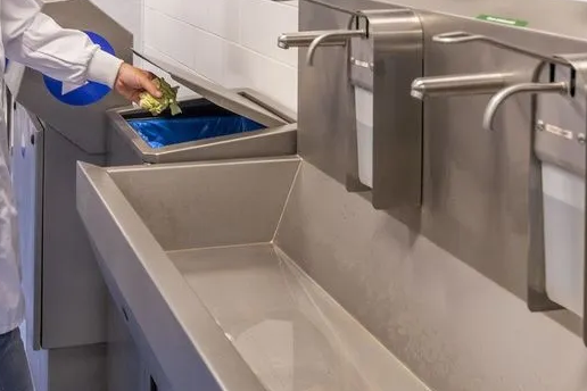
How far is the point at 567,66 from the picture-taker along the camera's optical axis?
1110 mm

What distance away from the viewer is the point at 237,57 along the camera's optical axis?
2861 millimetres

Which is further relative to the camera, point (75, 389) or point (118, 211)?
point (75, 389)

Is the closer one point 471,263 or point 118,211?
point 471,263

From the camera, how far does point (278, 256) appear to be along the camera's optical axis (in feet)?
6.65

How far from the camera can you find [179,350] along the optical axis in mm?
1282

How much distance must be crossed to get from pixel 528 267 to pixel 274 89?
1376 mm

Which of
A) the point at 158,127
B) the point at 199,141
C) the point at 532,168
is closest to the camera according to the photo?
the point at 532,168

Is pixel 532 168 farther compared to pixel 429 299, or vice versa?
pixel 429 299

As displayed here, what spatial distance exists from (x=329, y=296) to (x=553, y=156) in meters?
0.76

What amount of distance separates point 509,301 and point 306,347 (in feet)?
1.28

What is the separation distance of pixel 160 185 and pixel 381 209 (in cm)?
48

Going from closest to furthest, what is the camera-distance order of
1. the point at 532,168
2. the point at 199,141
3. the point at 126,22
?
1. the point at 532,168
2. the point at 199,141
3. the point at 126,22

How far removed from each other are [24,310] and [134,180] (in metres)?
0.61

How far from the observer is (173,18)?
365cm

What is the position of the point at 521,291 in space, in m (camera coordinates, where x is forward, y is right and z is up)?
(1.33, 0.27, -0.11)

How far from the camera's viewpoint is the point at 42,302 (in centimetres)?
268

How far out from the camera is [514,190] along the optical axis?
132 centimetres

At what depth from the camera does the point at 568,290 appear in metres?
1.16

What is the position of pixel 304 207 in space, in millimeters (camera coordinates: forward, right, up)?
(2012, 19, -21)

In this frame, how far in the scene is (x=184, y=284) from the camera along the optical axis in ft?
4.61

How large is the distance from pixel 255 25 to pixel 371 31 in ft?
3.73

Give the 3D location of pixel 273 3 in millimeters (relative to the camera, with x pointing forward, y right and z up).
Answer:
(2535, -45, 436)
